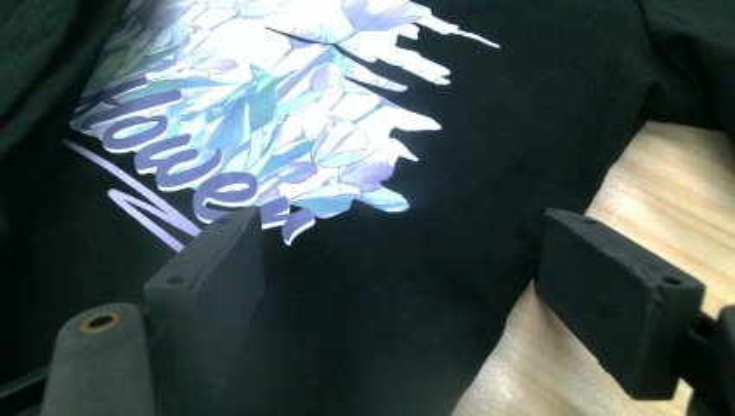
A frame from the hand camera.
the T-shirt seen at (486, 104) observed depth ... 0.13 m
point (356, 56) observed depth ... 0.15 m
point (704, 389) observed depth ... 0.06 m
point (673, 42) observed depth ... 0.12 m
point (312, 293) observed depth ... 0.09 m
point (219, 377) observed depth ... 0.07 m
